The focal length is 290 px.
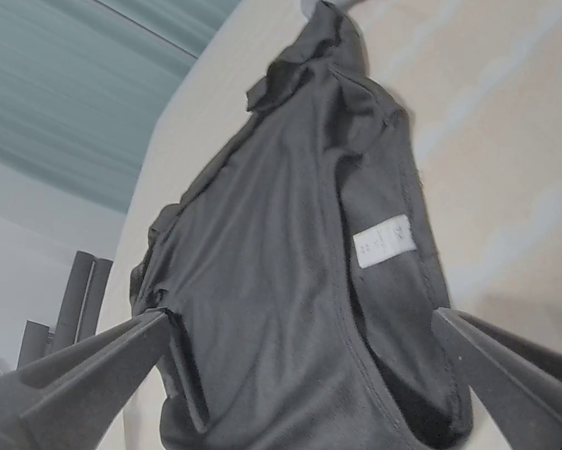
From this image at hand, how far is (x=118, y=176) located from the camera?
2125 millimetres

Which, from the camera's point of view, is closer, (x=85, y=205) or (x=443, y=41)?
(x=443, y=41)

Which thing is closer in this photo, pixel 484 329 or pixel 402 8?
pixel 484 329

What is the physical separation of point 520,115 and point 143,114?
1995mm

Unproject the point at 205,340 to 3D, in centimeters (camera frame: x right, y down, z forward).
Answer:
(-7.2, 11.2, 27.0)

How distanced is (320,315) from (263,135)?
0.20m

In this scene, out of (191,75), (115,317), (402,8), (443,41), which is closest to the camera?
(443,41)

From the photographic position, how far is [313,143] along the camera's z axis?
0.735 feet

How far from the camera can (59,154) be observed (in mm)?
1858

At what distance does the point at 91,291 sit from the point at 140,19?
1.95 metres

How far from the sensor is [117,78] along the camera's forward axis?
1455 millimetres

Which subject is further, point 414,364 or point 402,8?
point 402,8

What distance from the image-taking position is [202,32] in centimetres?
131.1

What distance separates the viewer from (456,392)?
10.4 cm

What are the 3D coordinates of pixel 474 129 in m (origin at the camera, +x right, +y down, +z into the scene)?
(0.104, -0.048, 0.130)

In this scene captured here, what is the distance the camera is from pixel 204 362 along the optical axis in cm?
26.1

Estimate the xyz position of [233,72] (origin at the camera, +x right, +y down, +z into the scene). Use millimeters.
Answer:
(-101, -304, 531)

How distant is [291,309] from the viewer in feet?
0.61

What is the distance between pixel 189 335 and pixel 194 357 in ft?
0.09

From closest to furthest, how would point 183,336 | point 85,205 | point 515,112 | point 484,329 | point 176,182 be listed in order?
point 484,329, point 515,112, point 183,336, point 176,182, point 85,205

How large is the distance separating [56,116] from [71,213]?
0.87 metres

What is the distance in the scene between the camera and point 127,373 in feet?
0.24

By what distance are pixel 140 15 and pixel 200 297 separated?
158.8 centimetres
